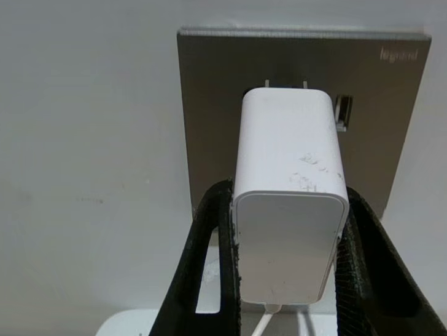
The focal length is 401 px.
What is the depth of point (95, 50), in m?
0.145
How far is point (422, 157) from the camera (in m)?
0.166
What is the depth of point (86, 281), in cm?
21.8
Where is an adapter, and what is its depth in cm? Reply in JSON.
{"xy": [290, 207], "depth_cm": 10.4}
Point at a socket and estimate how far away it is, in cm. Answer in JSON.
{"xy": [222, 108], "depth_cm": 14.6}
